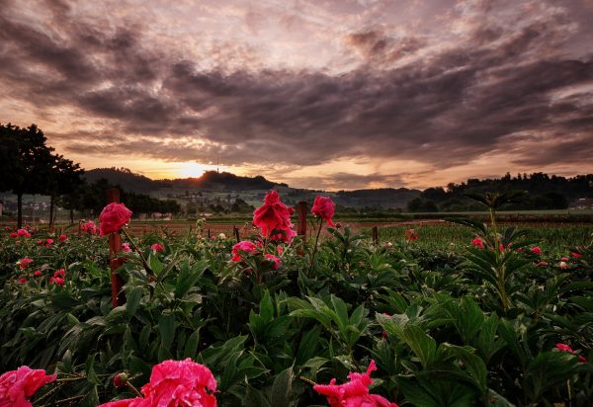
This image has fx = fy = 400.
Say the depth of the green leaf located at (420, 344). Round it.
3 ft
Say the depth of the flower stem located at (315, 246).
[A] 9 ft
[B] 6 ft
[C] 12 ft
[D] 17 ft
B
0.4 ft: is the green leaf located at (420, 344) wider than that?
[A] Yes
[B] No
B
